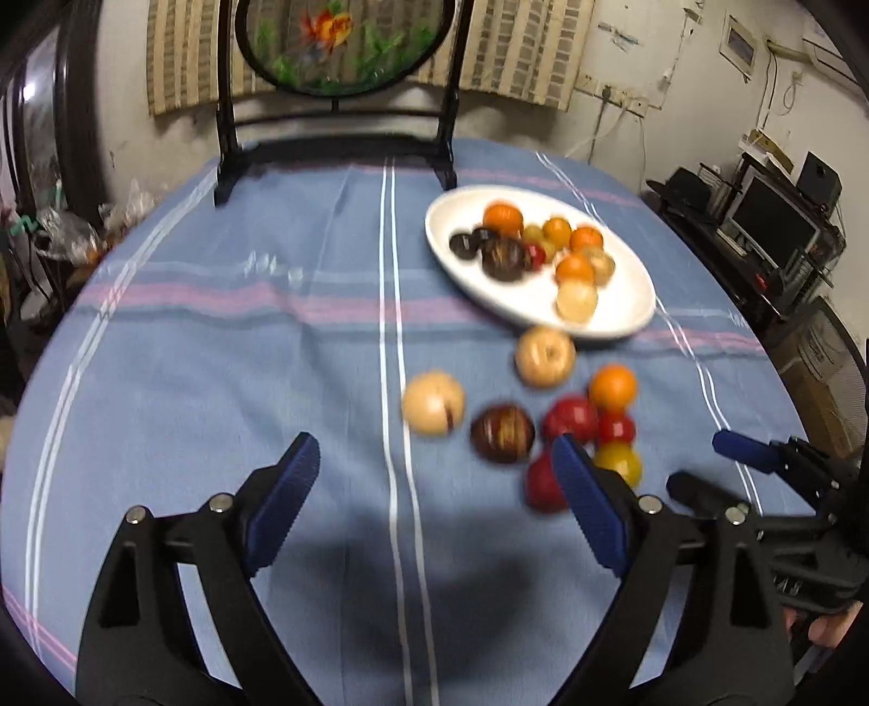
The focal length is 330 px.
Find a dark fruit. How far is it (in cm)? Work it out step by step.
Location: (502, 432)
Endpoints: (502, 404), (502, 463)
Apparent size = 463 − 404 = 59 px
Actual size ≈ 3.7 cm
Depth = focal length × actual size / apparent size = 330 × 3.7 / 59 = 20.7 cm
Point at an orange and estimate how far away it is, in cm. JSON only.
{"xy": [614, 383], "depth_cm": 21.7}
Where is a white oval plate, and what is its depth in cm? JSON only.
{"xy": [625, 302], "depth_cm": 31.3}
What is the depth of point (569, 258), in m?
0.302
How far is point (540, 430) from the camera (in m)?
0.218
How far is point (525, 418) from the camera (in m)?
0.202
